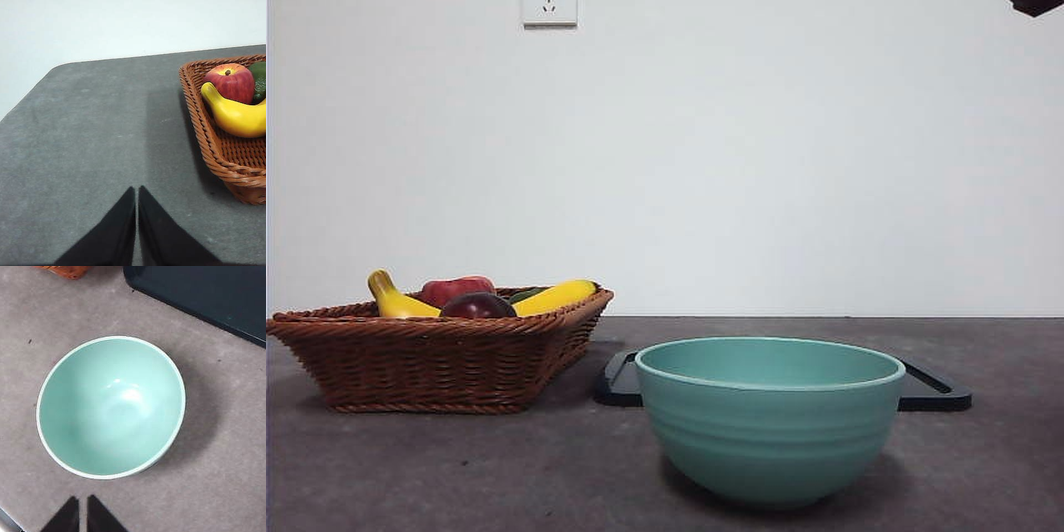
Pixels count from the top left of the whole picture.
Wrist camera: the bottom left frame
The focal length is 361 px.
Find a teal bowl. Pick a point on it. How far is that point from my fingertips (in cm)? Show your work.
Where the fingertips would meet: at (84, 507), depth ≈ 12.3 cm
Teal bowl: at (111, 407), depth ≈ 33.9 cm
Ahead = object depth - fingertip depth = 33.9 - 12.3 = 21.6 cm
Right of the fingertips ≈ 2.7 cm
Down from the fingertips ≈ -4.3 cm
Distance = √(ahead² + right² + down²) = √(21.6² + 2.7² + (-4.3)²) = 22.2 cm
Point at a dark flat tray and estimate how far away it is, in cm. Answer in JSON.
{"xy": [243, 285], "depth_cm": 33.2}
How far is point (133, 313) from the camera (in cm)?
36.6
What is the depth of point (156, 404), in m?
0.323
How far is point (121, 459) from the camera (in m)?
0.310
